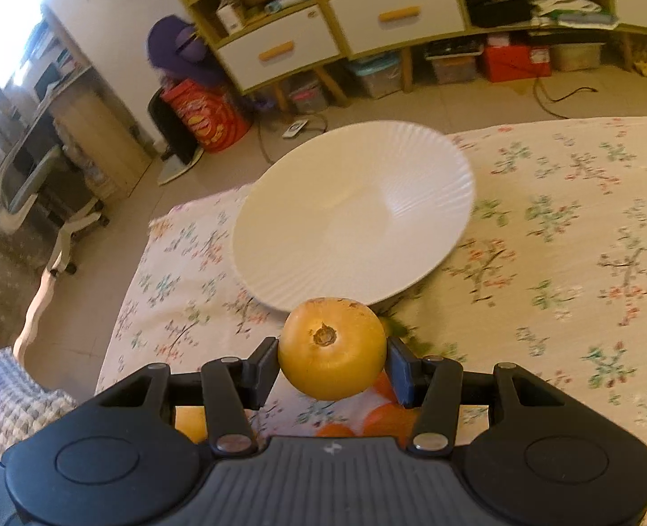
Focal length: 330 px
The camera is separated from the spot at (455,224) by two hundred fifteen millimetres.
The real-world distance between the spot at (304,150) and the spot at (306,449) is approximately three hundred eighteen millimetres.
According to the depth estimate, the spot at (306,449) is fifty-five millimetres from the camera.
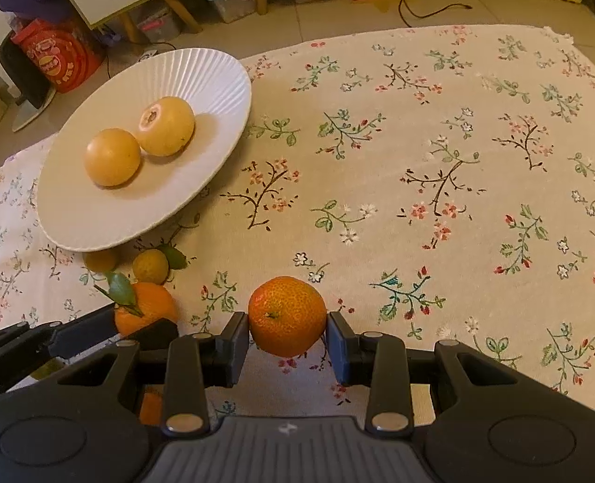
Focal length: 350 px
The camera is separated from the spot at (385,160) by two hundred twenty-seven millimetres.
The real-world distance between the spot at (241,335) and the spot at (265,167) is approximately one hundred fifty-two millimetres.
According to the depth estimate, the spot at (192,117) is two hundred fifty-five millimetres from the camera.
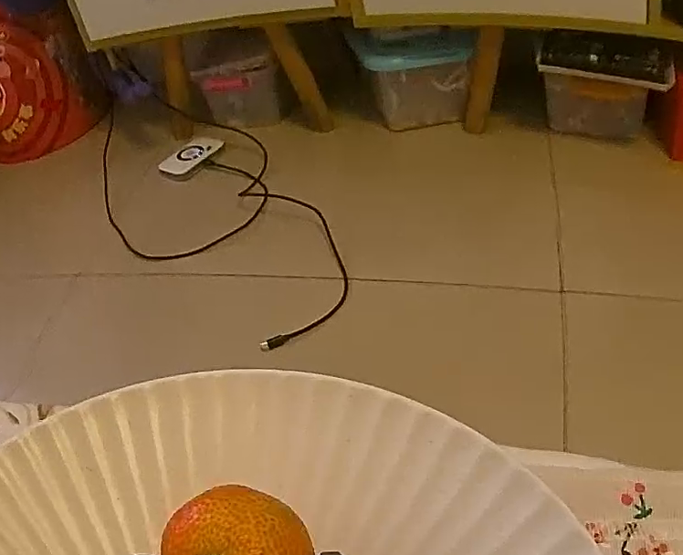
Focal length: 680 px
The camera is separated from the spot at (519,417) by six hundred three millimetres.
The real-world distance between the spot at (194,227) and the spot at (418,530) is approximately seven hundred fifty millimetres.
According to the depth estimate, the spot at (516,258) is seven hundred fifty-six millimetres from the camera.
